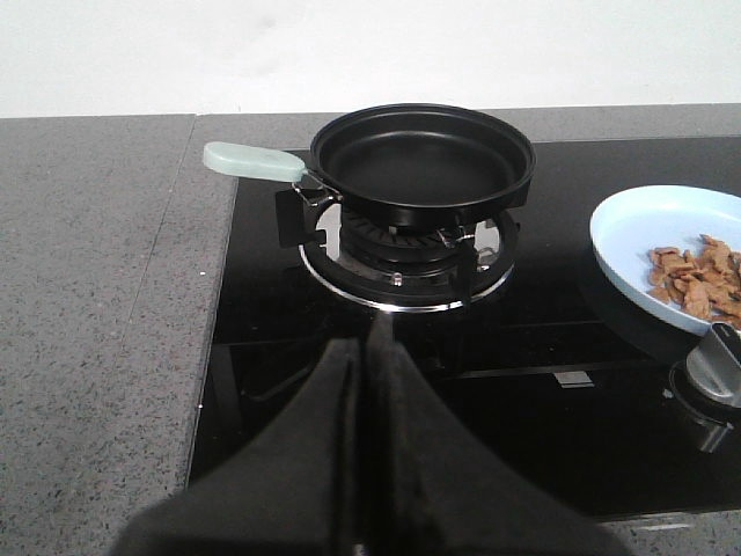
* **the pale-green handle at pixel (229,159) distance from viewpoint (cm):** 34
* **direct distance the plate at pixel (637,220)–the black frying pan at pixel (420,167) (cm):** 19
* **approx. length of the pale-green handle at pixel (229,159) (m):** 0.06
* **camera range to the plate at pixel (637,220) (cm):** 49
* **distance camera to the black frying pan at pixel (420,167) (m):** 0.46
